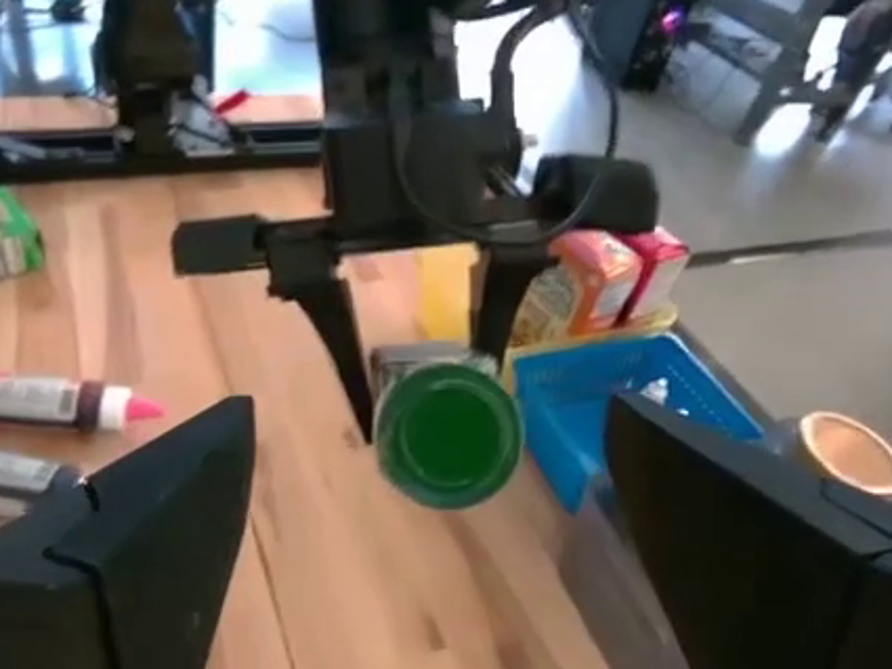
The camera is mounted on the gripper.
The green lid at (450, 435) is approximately 4.5 cm in width.
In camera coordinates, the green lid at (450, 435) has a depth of 20.3 cm.
